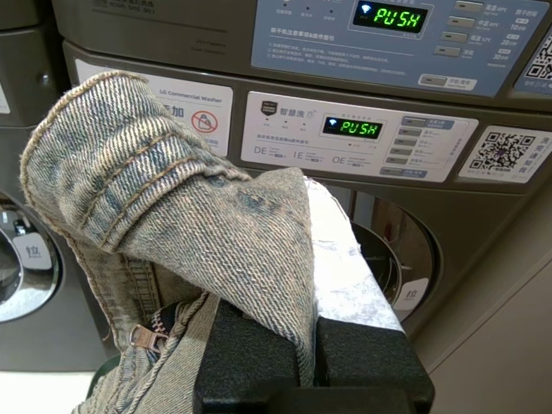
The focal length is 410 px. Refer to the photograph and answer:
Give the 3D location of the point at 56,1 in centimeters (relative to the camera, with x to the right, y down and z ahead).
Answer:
(-23.8, -22.3, 43.6)

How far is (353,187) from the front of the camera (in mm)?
588

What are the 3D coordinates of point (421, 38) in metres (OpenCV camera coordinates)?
(0.150, -0.174, 0.434)

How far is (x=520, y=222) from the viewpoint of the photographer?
0.717m

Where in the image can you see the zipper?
(141, 338)

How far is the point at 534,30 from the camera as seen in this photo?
435 mm

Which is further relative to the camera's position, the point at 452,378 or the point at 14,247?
the point at 452,378

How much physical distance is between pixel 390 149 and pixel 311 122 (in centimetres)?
11.1

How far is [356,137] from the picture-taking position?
52.4 centimetres

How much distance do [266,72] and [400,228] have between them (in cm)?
35.1

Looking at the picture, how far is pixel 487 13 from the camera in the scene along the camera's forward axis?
418 millimetres

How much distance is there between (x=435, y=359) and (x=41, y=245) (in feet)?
2.925

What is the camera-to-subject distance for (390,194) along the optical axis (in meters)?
0.601

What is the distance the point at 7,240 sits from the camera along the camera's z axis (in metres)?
0.716

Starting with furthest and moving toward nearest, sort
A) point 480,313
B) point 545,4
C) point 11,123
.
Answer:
point 480,313 → point 11,123 → point 545,4

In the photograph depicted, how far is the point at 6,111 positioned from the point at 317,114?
1.345 ft

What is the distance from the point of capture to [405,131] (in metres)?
0.520

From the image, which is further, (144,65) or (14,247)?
(14,247)
